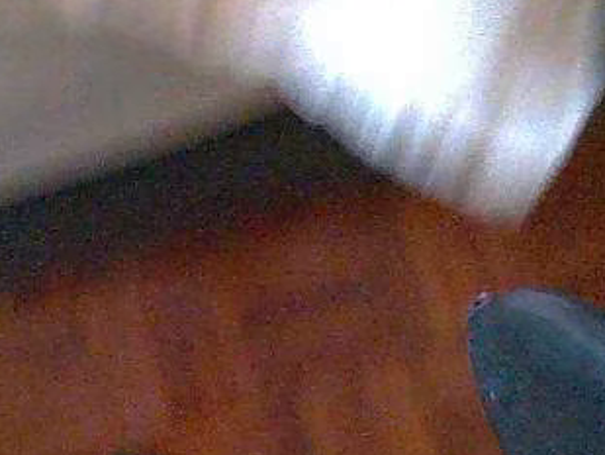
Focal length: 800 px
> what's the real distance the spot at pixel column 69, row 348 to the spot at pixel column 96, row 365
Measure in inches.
I get 1.1 inches.
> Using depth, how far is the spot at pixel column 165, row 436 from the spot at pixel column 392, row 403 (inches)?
Around 7.9 inches, point to point.
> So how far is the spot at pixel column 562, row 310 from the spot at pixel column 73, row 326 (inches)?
Looks like 25.0 inches.
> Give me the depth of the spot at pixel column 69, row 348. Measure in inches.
Estimated at 26.5 inches.
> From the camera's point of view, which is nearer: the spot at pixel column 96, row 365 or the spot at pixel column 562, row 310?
The closer one is the spot at pixel column 562, row 310.
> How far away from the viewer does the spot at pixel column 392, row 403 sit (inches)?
27.1 inches.
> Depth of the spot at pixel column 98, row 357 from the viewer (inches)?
The camera is 26.5 inches from the spot at pixel column 98, row 357.
